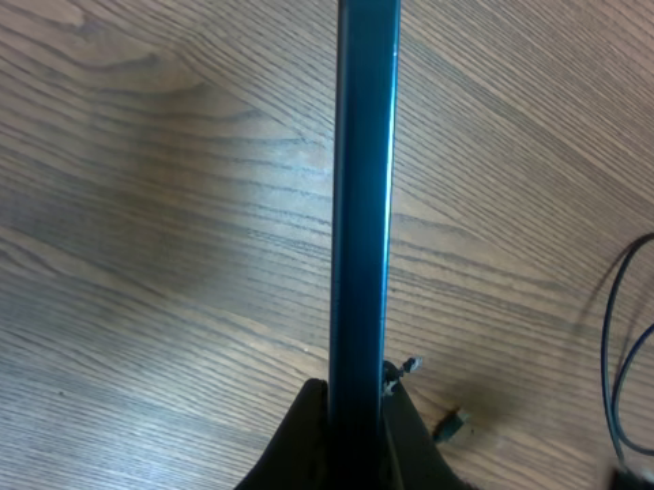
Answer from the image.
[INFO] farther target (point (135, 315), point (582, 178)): point (582, 178)
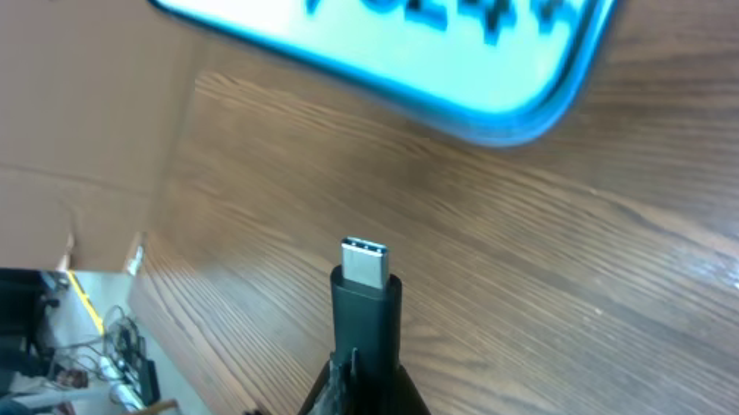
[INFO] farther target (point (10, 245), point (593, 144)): point (10, 245)
